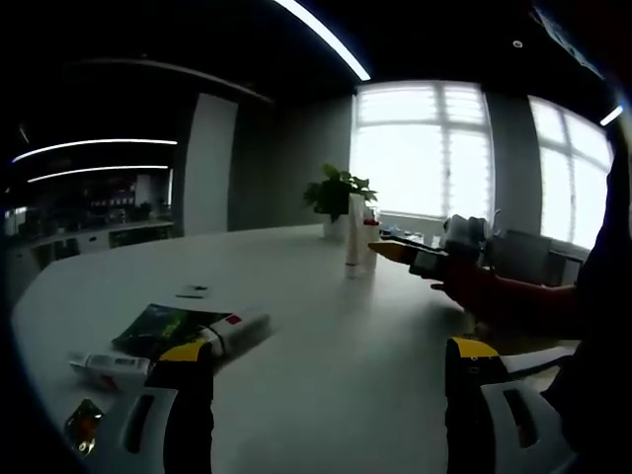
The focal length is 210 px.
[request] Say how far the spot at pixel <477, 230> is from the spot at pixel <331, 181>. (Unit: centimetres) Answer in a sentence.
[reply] The distance of the spot at pixel <477, 230> from the spot at pixel <331, 181> is about 77.3 cm.
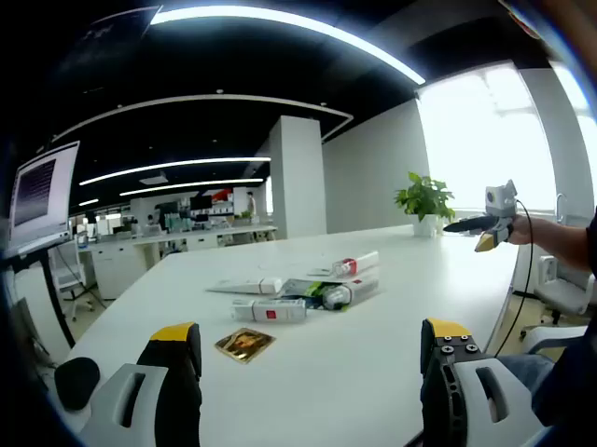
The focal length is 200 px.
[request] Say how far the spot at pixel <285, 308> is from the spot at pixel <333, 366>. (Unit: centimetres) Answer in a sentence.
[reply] The distance of the spot at pixel <285, 308> from the spot at pixel <333, 366> is about 12.3 cm.
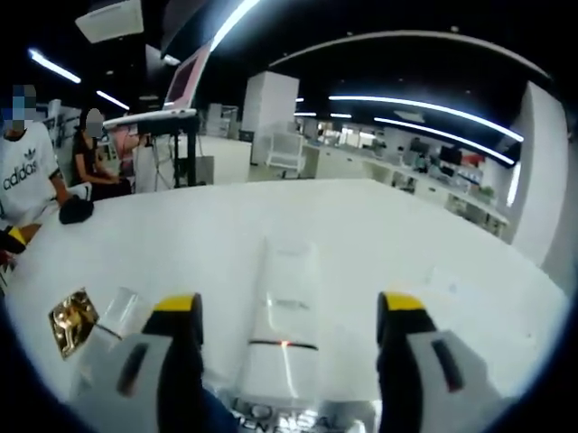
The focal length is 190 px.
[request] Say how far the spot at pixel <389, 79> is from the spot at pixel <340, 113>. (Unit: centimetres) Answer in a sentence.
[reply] The distance of the spot at pixel <389, 79> from the spot at pixel <340, 113> is about 192.6 cm.
